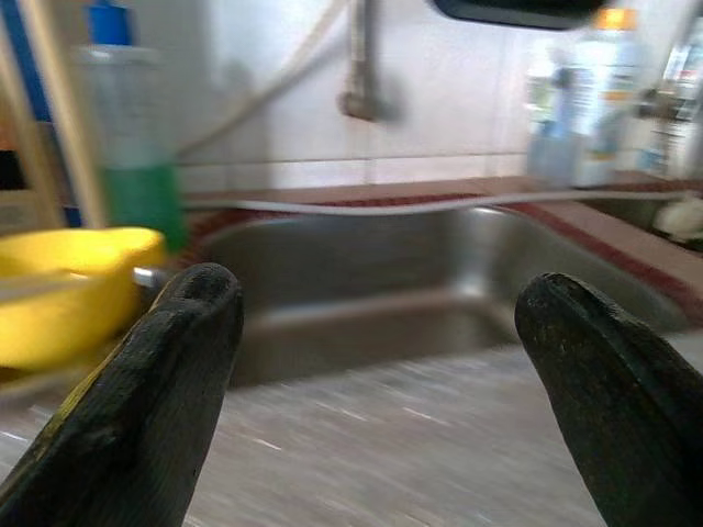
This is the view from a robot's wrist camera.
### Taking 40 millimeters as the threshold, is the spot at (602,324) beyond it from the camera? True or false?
true

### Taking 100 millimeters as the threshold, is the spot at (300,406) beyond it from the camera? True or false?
true

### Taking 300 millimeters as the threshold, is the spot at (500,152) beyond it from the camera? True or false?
true

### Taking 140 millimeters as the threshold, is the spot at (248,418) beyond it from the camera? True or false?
true

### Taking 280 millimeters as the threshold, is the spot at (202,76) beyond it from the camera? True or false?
true

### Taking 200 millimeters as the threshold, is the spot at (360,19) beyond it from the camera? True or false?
true

